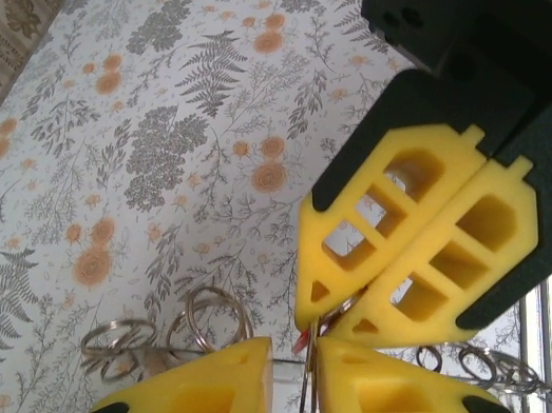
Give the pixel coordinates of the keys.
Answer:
(310,333)

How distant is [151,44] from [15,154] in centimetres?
24.8

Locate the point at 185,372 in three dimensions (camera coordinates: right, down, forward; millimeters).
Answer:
(-16, 30, 75)

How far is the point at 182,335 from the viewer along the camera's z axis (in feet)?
1.328

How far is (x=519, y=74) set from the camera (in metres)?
0.084

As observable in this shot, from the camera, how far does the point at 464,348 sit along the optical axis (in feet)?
1.123

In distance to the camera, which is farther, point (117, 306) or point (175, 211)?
point (175, 211)

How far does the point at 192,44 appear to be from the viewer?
0.596 meters

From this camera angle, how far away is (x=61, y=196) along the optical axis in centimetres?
52.0

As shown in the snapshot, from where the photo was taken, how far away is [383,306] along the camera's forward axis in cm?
9.8

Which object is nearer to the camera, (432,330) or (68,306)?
(432,330)

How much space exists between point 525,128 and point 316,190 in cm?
4.6

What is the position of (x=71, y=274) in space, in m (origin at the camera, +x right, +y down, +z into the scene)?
(-0.230, 0.076, 0.465)

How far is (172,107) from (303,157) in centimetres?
20.1

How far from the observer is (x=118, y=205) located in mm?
493

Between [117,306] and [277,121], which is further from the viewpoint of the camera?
[277,121]

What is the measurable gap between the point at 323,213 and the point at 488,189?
36mm

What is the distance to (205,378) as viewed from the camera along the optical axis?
2.86 inches
